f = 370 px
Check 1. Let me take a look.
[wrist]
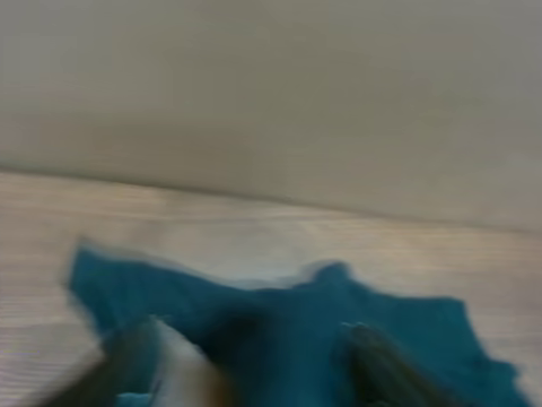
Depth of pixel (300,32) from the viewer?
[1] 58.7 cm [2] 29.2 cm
2
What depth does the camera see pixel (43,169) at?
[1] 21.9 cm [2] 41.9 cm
2
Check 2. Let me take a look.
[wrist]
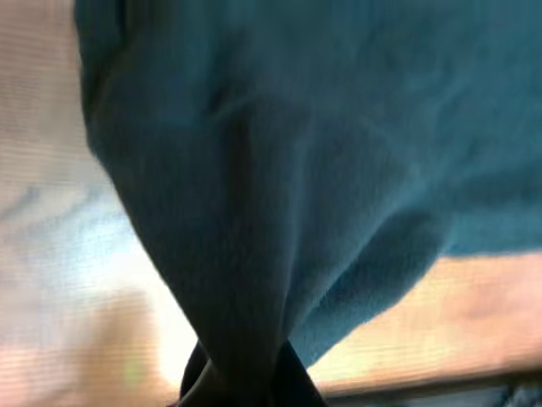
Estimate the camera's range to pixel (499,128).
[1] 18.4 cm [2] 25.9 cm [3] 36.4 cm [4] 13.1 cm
2
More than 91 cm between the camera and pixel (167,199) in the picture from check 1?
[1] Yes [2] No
2
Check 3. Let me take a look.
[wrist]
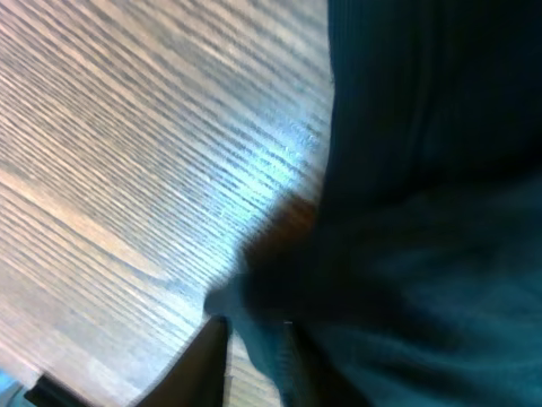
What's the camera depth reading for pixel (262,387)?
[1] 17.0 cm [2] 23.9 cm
1
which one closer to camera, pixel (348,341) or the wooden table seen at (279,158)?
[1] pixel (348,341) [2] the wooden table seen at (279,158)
2
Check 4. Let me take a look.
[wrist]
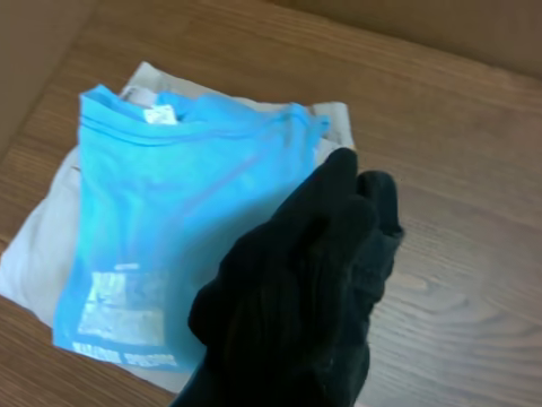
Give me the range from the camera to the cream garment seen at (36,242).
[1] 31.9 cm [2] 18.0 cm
1
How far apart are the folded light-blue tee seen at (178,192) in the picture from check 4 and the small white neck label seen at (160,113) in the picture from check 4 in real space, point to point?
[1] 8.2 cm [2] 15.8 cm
1
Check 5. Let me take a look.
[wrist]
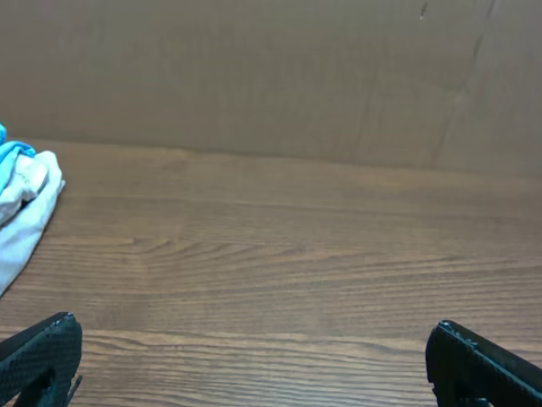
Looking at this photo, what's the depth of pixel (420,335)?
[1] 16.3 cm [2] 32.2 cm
2
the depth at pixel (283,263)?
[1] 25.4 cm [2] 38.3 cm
2
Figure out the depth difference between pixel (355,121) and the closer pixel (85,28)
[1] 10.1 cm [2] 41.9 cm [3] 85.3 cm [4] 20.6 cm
1
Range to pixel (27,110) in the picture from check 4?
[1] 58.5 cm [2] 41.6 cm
2
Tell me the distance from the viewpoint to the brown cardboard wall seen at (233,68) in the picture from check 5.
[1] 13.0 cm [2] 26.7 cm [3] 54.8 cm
3
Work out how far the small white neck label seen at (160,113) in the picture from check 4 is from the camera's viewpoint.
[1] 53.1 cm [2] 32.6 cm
2
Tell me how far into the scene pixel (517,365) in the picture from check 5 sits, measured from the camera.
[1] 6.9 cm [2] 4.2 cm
1
